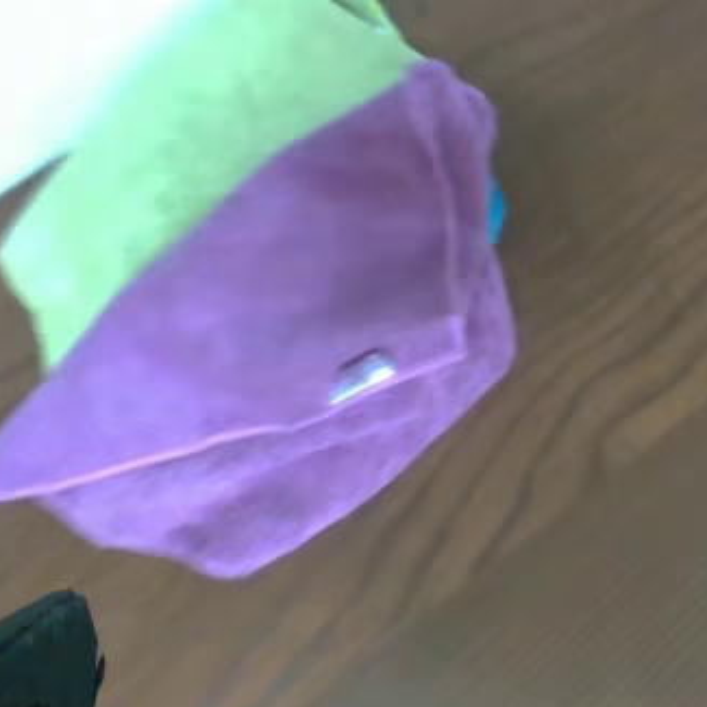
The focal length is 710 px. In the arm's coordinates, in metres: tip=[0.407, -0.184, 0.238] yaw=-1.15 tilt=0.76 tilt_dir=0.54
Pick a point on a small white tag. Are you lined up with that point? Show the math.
Small white tag: at (364, 377)
Where the gripper would land if lowered straight down: (488, 633)
Error right in the picture ≈ -0.049 m
Error up in the picture ≈ 0.106 m
Picture right, in the arm's axes = (cos(yaw), sin(yaw)) = (cos(-1.15), sin(-1.15)) = (0.408, -0.913)
Picture up, in the arm's axes = (-sin(yaw), cos(yaw)) = (0.913, 0.408)
Move = error right × picture right + error up × picture up = -0.049 × (0.408, -0.913) + 0.106 × (0.913, 0.408) = (0.077, 0.088) m
Target = tip + move = (0.407, -0.184) + (0.077, 0.088) = (0.484, -0.096) m
Length of the move = √(0.077² + 0.088²) = 0.117 m
Lined up (within 0.02 m)? 0.117 ≥ 0.02, so no
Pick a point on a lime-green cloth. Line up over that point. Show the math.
Lime-green cloth: at (196, 153)
Where the gripper would land if lowered straight down: (488, 633)
Error right in the picture ≈ -0.137 m
Error up in the picture ≈ 0.225 m
Picture right, in the arm's axes = (cos(yaw), sin(yaw)) = (cos(-1.15), sin(-1.15)) = (0.408, -0.913)
Picture up, in the arm's axes = (-sin(yaw), cos(yaw)) = (0.913, 0.408)
Move = error right × picture right + error up × picture up = -0.137 × (0.408, -0.913) + 0.225 × (0.913, 0.408) = (0.150, 0.217) m
Target = tip + move = (0.407, -0.184) + (0.150, 0.217) = (0.557, 0.033) m
Length of the move = √(0.150² + 0.217²) = 0.264 m
Already lined up (within 0.02 m)? 0.264 ≥ 0.02, so no
